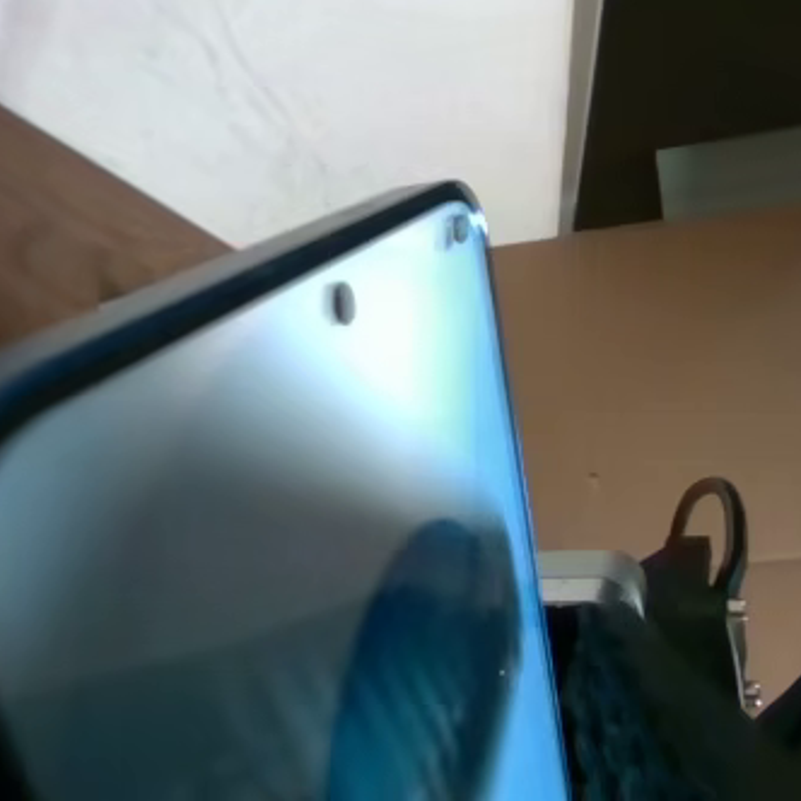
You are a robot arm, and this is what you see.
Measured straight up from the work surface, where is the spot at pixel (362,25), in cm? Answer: 23.3
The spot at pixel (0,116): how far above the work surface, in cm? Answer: 0.0
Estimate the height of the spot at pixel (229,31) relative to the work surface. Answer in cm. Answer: 16.1
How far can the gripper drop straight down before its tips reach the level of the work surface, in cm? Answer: 28.2
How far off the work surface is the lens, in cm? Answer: 30.1
